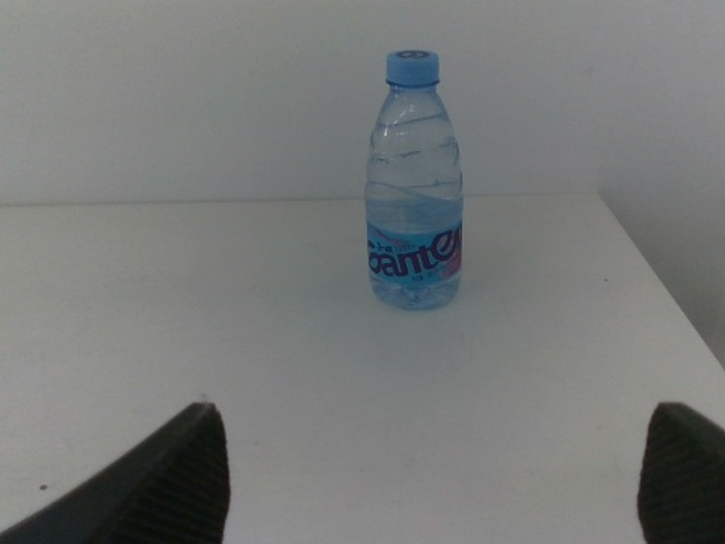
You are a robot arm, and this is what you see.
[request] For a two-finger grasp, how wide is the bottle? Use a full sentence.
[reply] The width of the bottle is 0.061 m.
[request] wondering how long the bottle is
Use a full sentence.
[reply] End to end, the bottle spans about 0.165 m.
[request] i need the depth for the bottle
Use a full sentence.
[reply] The range from the camera to the bottle is 0.418 m.
